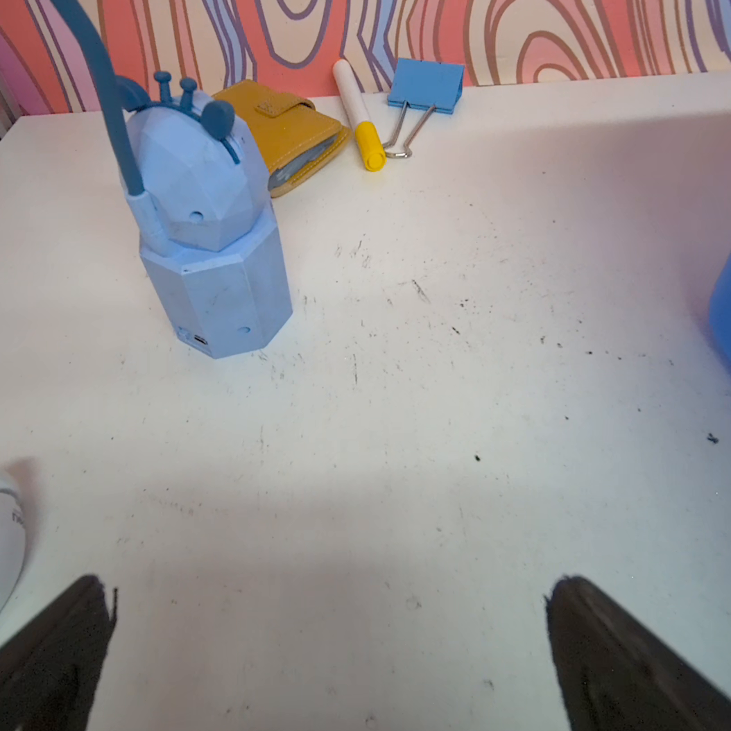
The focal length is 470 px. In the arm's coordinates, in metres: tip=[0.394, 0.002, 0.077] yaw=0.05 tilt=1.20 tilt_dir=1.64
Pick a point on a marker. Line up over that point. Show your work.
Marker: at (368, 140)
Going straight down, the gripper lands at: (341, 666)
Offset right in the image: about 0.025 m
Offset up in the image: about 0.268 m
Image right, in the arm's axes = (cos(yaw), sin(yaw)) = (cos(0.05), sin(0.05)) = (0.999, 0.050)
Image up, in the arm's axes = (-sin(yaw), cos(yaw)) = (-0.050, 0.999)
Move = offset right * image right + offset up * image up = 0.025 * (0.999, 0.050) + 0.268 * (-0.050, 0.999) = (0.012, 0.269) m
Goal = tip + move = (0.394, 0.002) + (0.012, 0.269) = (0.406, 0.271) m
Length of the move = sqrt(0.012^2 + 0.269^2) = 0.269 m
Lined up before moving (within 0.02 m)? 0.269 >= 0.02, so no
